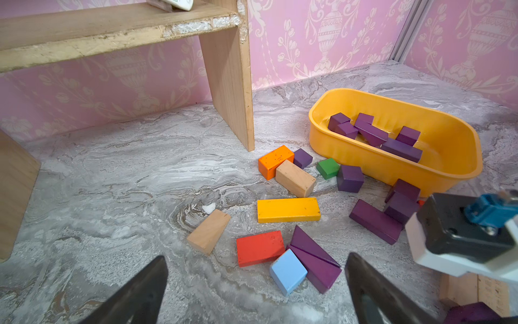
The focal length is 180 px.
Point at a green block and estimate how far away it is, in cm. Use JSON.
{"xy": [328, 166], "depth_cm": 31.8}
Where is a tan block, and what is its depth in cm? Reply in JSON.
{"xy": [292, 177], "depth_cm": 28.6}
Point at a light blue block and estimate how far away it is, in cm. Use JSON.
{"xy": [288, 272], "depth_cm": 20.0}
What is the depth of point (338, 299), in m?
0.21
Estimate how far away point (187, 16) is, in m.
0.21
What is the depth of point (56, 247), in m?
0.26
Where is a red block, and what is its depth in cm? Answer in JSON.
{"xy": [259, 249], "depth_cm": 23.1}
